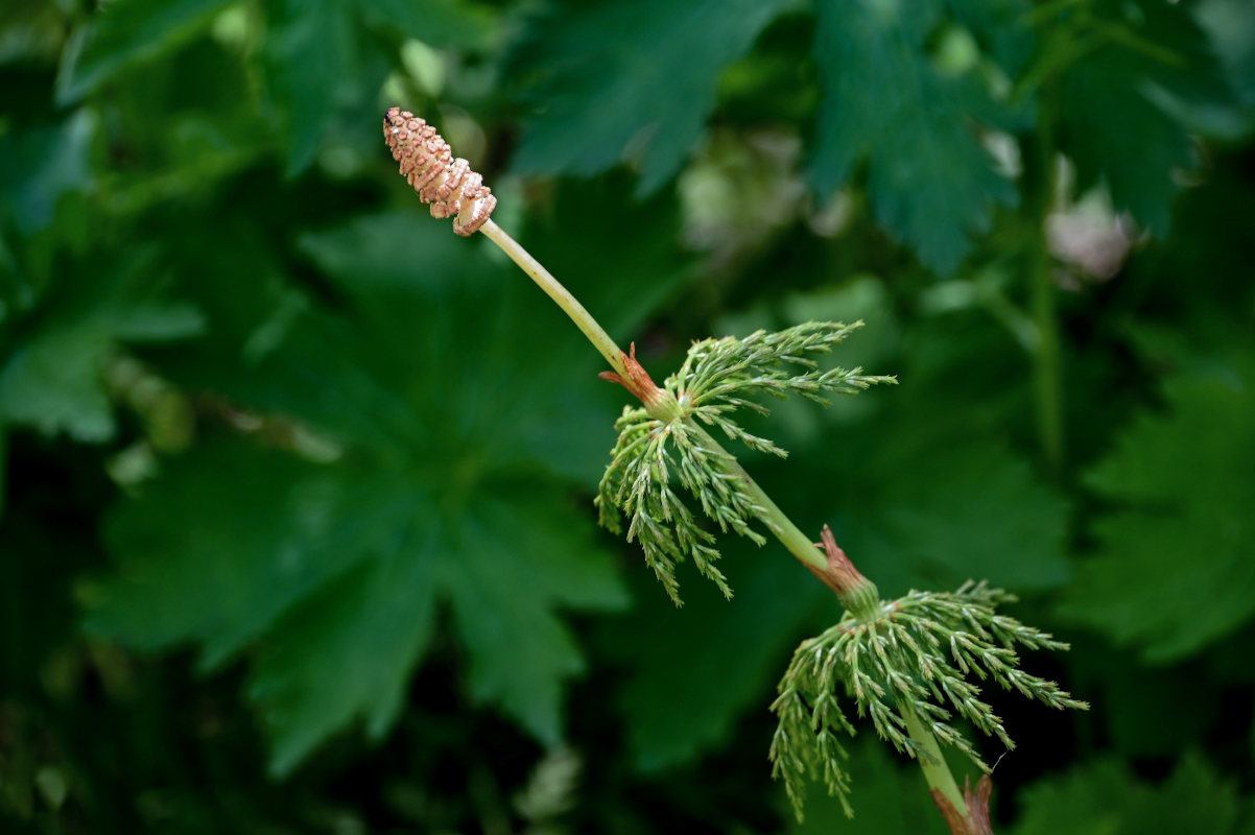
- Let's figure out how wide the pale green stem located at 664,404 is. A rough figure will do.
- 3 mm.
